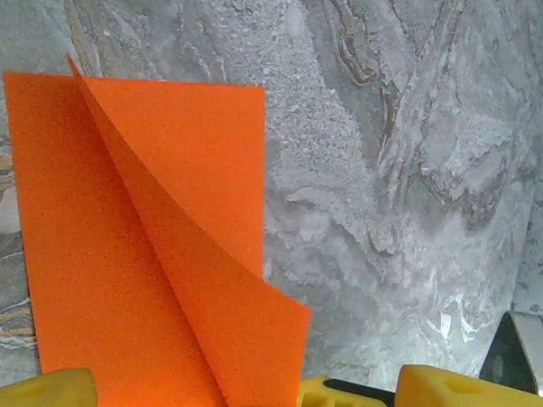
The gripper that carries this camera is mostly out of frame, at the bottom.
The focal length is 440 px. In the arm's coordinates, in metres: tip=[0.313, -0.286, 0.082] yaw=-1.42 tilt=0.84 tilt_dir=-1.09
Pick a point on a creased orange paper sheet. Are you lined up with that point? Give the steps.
Creased orange paper sheet: at (140, 174)
Spot straight below the gripper: (95, 310)
Error right in the picture ≈ 0.009 m
Error up in the picture ≈ 0.042 m
Picture right, in the arm's axes = (cos(yaw), sin(yaw)) = (cos(-1.42), sin(-1.42)) = (0.150, -0.989)
Picture up, in the arm's axes = (-sin(yaw), cos(yaw)) = (0.989, 0.150)
Move = error right × picture right + error up × picture up = 0.009 × (0.150, -0.989) + 0.042 × (0.989, 0.150) = (0.043, -0.003) m
Target = tip + move = (0.313, -0.286) + (0.043, -0.003) = (0.356, -0.289) m
Distance to move = √(0.043² + (-0.003)²) = 0.043 m
Lined up (within 0.02 m)? 0.043 ≥ 0.02, so no
